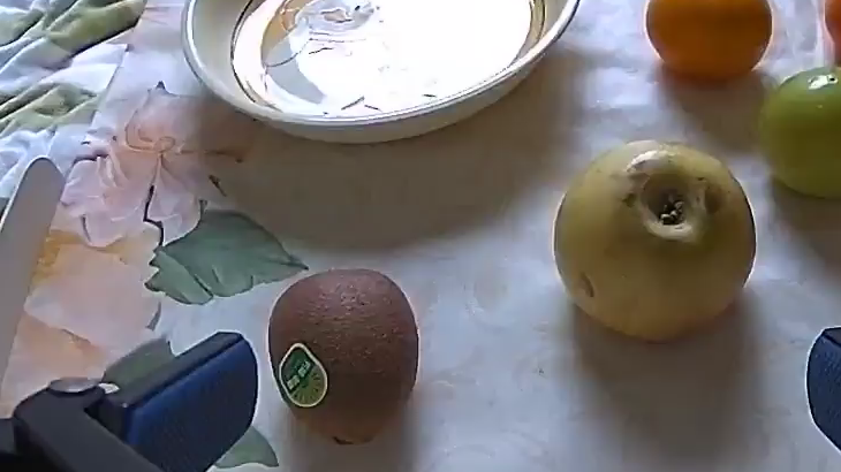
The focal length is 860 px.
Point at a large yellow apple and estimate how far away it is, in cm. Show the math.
Position in the image: (654, 230)
Opposite edges: (563, 283), (743, 193)
Apparent size = √((743 − 563)² + (283 − 193)²) = 201 px
Actual size ≈ 6.9 cm
Depth = focal length × actual size ÷ apparent size = 860 × 6.9 ÷ 201 = 29.5 cm
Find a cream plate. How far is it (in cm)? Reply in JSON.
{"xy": [366, 12], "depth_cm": 43.3}
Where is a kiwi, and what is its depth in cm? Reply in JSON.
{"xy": [341, 328], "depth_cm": 27.1}
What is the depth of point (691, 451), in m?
0.28
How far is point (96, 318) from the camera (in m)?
0.32
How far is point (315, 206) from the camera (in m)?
0.36
